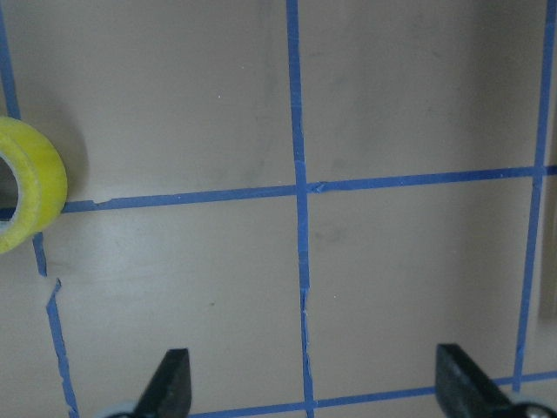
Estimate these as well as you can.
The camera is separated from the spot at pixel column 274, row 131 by 36.3 centimetres.
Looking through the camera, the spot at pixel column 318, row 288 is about 40.4 centimetres away.
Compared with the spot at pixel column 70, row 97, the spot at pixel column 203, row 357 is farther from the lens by 6.8 centimetres.
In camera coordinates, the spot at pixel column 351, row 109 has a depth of 36.5 centimetres.
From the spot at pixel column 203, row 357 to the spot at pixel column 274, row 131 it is 23.7 centimetres.
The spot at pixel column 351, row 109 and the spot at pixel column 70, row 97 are 24.2 centimetres apart.
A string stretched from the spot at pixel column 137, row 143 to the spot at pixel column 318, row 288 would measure 22.0 centimetres.
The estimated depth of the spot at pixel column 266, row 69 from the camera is 35.0 centimetres.
